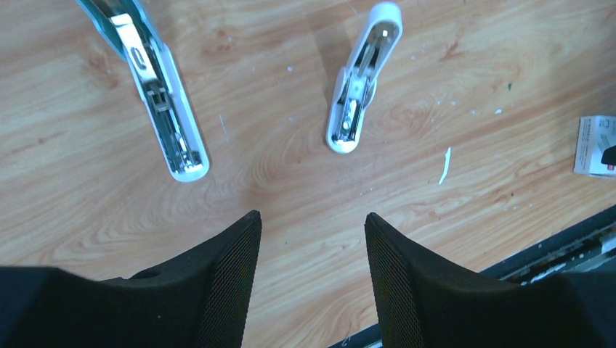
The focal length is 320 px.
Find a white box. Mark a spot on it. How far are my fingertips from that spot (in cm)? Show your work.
Where the fingertips would meet: pixel (312, 216), depth ≈ 14.9 cm
White box: pixel (597, 126), depth ≈ 29.4 cm
Ahead = object depth − fingertip depth = 29.4 − 14.9 = 14.5 cm
Right of the fingertips ≈ 27.0 cm
Down from the fingertips ≈ -6.7 cm
Distance = √(ahead² + right² + down²) = √(14.5² + 27.0² + (-6.7)²) = 31.4 cm
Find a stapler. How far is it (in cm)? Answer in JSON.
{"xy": [381, 32], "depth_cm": 19.8}
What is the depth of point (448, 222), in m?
0.288
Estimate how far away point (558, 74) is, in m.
0.294
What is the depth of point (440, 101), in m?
0.276
